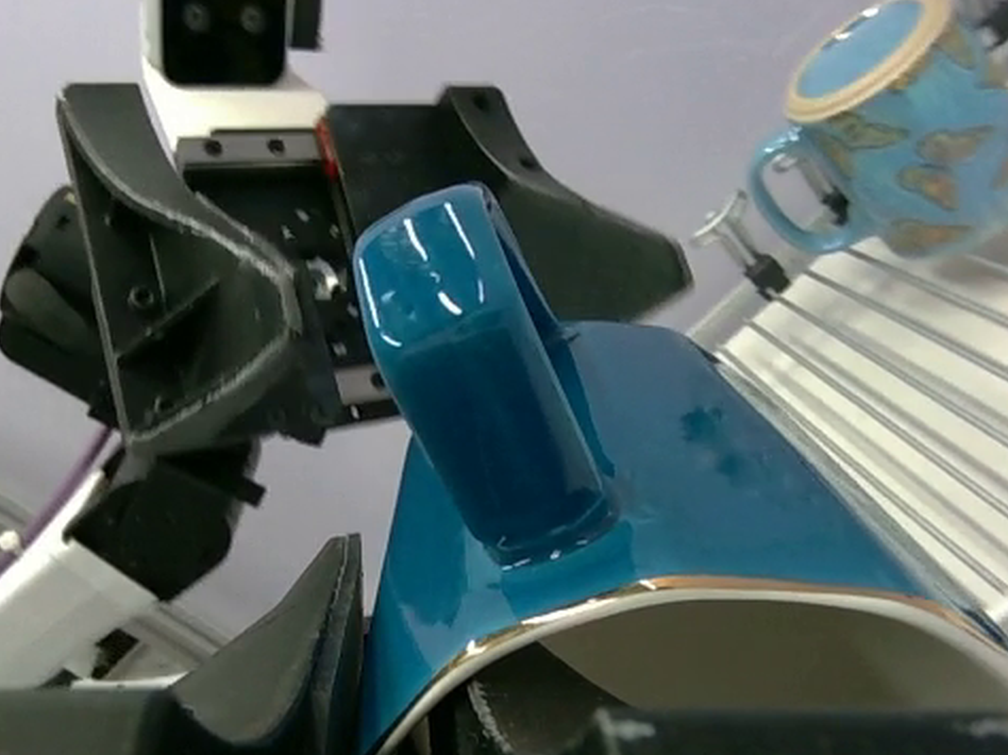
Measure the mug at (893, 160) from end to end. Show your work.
True span ≈ 13.1 cm
Edges: (818, 46), (954, 252)
Span in pixels = √((954 - 818)² + (252 - 46)²) = 247 px
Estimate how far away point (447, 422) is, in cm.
8.5
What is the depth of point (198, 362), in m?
0.200
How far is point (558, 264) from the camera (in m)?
0.224
